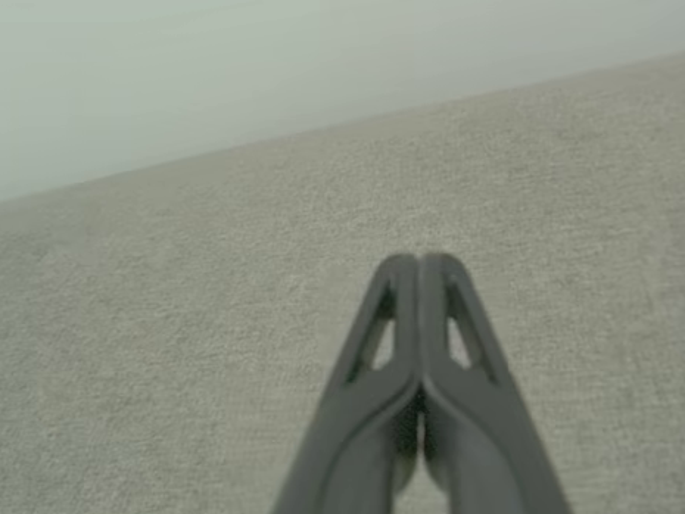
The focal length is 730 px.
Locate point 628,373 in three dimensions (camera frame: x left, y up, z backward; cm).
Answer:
(-9.8, -4.0, -24.1)

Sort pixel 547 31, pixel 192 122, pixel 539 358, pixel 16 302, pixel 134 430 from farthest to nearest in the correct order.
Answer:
pixel 192 122
pixel 547 31
pixel 16 302
pixel 134 430
pixel 539 358

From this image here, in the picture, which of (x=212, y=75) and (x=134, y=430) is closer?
(x=134, y=430)

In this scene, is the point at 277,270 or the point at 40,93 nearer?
the point at 277,270

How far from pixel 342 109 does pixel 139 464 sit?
46.0 centimetres

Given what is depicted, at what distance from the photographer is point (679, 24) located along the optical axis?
57.3cm

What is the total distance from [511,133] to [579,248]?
127 mm

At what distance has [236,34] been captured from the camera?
2.163ft

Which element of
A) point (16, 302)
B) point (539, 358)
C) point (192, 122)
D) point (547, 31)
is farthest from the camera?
point (192, 122)

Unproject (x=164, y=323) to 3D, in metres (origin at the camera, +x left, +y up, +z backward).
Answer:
(0.085, -0.032, -0.359)

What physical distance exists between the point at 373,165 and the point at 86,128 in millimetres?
443

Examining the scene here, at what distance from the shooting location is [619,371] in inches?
9.53

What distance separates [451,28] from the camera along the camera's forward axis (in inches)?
24.19

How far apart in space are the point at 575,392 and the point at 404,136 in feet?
0.802

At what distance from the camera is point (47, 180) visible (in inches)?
32.07

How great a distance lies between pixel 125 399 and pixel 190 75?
44.3 cm

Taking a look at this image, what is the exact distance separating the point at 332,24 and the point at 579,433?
0.490 m

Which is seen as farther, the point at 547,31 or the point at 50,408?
the point at 547,31

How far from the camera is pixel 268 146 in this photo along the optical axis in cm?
51.2

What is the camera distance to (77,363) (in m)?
0.358

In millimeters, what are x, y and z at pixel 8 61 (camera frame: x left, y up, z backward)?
(324, 192, -728)

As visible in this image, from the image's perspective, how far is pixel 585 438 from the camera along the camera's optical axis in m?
0.228

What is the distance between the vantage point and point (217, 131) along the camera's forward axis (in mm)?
727
